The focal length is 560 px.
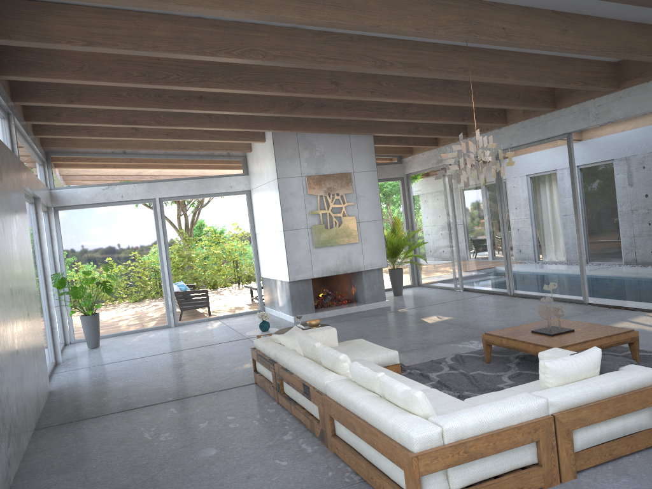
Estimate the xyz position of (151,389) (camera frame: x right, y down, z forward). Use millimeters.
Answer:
(-2103, 1743, 6795)

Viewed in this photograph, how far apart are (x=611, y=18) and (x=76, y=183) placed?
9504mm

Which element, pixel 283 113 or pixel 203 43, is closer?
pixel 203 43

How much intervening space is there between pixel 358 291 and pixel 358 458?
299 inches

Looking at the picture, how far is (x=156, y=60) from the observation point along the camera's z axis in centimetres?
676

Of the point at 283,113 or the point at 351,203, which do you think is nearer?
the point at 283,113

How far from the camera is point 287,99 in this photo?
8560 millimetres

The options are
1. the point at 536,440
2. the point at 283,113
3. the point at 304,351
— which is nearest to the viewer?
the point at 536,440

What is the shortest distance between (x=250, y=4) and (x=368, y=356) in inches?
143

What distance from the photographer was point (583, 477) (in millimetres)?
3459

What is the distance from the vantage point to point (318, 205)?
10.6 meters

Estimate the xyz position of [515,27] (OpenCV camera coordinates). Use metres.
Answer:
(1.93, -2.21, 5.76)

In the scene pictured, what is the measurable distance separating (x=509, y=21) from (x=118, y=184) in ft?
27.3

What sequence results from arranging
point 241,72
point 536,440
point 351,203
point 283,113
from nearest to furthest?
point 536,440
point 241,72
point 283,113
point 351,203

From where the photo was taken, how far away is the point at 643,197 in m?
12.5

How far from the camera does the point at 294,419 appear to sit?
16.8ft

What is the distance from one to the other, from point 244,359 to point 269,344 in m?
1.92

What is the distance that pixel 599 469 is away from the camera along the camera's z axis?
139 inches

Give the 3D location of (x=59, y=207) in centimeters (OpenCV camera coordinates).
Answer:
(-517, -72, 1096)

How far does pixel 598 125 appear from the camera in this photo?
8.32 meters

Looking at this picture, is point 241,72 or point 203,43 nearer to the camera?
point 203,43

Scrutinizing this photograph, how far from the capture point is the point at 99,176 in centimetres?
1126

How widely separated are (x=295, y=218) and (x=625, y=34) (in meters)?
6.01
